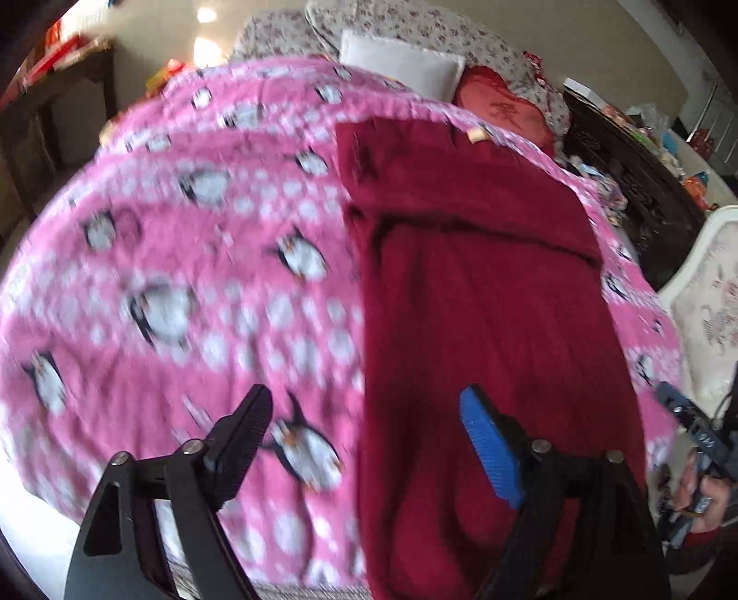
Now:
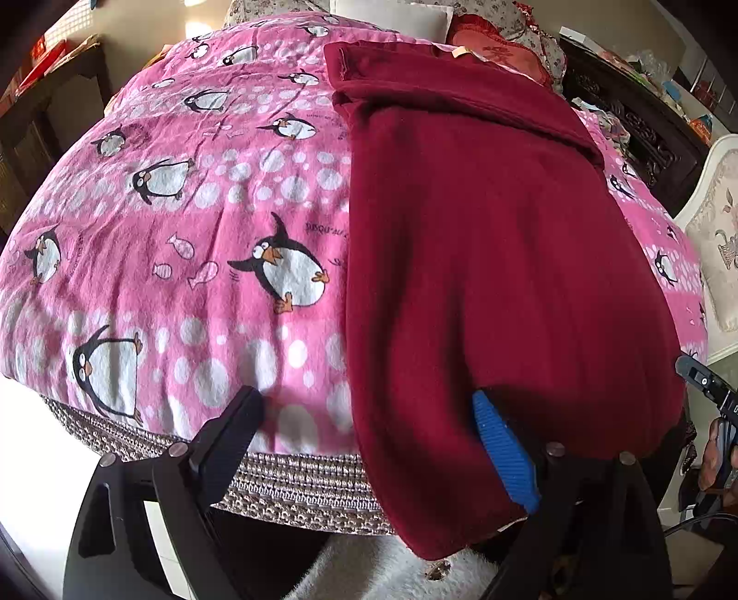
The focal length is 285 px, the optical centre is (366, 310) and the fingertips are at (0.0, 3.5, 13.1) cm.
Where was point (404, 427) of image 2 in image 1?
[407, 582]
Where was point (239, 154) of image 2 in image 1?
[244, 292]
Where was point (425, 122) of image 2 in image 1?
[437, 249]
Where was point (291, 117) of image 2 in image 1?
[298, 234]
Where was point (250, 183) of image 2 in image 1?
[260, 342]
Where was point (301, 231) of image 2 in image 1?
[317, 415]
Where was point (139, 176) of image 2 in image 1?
[135, 301]
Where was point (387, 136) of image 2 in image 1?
[399, 277]
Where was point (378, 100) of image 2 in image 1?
[391, 217]
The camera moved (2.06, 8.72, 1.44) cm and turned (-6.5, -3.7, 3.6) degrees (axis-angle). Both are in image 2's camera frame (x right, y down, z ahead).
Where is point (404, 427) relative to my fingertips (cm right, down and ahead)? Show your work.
Same point in image 1: (407, 582)
Lens distortion: too large to triangulate
Depth ≈ 10.6 cm
Right of the camera ≈ 1.5 cm
Down from the camera ≈ 4.7 cm
From the fingertips = (right, down, depth) − fingertips = (1.5, 4.7, 10.6) − (0.0, 3.5, 13.1) = (1.5, 1.2, -2.5) cm
Between the fingers? maybe
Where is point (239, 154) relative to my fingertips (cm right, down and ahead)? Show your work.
Same point in image 1: (244, 292)
Lens distortion: too large to triangulate
Depth ≈ 17.3 cm
Right of the camera ≈ -9.4 cm
Down from the camera ≈ -11.5 cm
From the fingertips = (right, down, depth) − fingertips = (-9.4, -11.5, 17.3) − (0.0, 3.5, 13.1) = (-9.4, -15.0, 4.2) cm
Between the fingers? no
